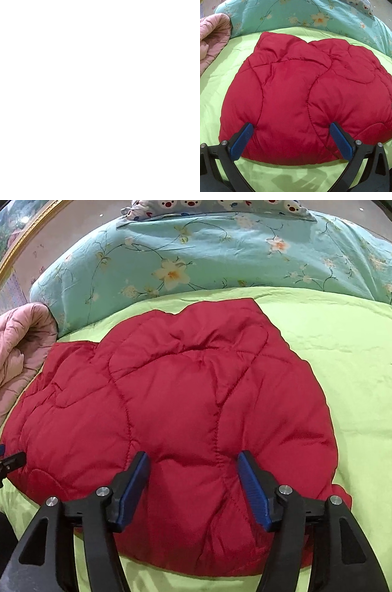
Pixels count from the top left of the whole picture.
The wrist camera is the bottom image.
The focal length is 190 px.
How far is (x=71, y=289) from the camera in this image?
18.81 inches

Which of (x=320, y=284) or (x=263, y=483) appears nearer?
(x=263, y=483)

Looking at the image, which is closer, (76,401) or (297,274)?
(76,401)

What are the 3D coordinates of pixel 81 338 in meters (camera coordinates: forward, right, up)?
(0.556, -0.410, 0.213)

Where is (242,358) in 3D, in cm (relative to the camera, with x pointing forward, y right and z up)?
(15.7, 4.1, 3.3)

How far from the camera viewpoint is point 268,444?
0.11m

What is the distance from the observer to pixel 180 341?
0.18 metres

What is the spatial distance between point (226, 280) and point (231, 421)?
1.571ft

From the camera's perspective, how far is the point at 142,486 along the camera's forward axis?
0.09m

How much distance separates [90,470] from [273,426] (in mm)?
135

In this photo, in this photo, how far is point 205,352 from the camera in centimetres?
17.0

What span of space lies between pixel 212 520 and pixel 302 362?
14.7cm

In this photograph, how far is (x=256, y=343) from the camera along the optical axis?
169 millimetres

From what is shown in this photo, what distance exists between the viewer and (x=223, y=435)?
0.12m

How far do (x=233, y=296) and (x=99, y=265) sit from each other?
43.2cm

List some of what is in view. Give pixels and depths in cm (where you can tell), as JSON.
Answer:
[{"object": "bear-print pillow", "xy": [218, 204]}, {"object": "teal floral duvet", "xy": [218, 251], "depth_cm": 38.5}, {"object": "lime green cover", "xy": [369, 380]}]

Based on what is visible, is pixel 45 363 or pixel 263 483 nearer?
pixel 263 483

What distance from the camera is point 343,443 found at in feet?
0.47
